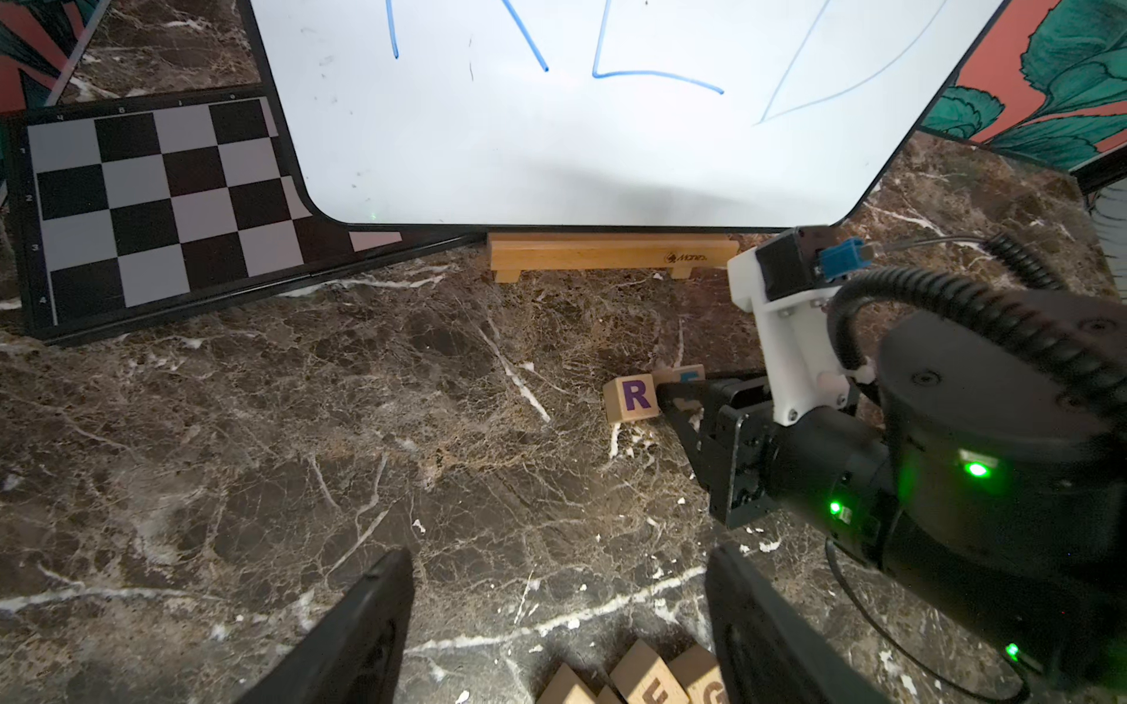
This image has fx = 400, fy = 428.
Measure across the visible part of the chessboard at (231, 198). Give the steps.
True span: about 14.2 cm
Edge pixels: (213, 91), (248, 293)
Span in the image = sqrt((248 - 213)^2 + (293 - 91)^2) = 205 px
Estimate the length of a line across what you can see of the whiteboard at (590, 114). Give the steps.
True span: about 41.0 cm
Edge pixels: (283, 114), (921, 114)
Span in the image = 921 - 283 = 638 px
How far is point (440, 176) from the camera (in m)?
0.24
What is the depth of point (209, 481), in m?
0.24
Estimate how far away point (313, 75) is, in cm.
19.1
